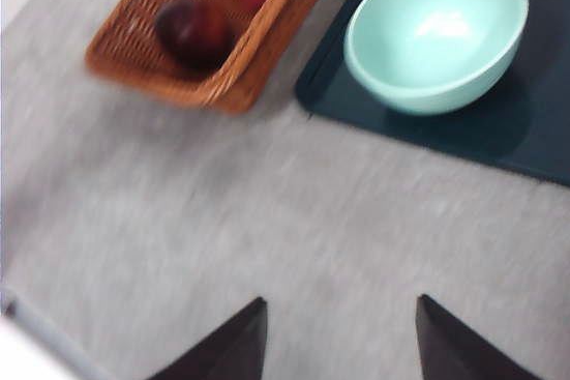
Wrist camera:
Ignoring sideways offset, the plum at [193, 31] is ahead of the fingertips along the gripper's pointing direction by 33.6 cm.
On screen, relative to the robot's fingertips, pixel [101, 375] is lower.
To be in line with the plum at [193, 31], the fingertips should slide 12.8 cm left.
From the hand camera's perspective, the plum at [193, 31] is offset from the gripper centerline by 6.1 cm up.
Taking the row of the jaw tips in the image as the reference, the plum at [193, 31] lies above it.
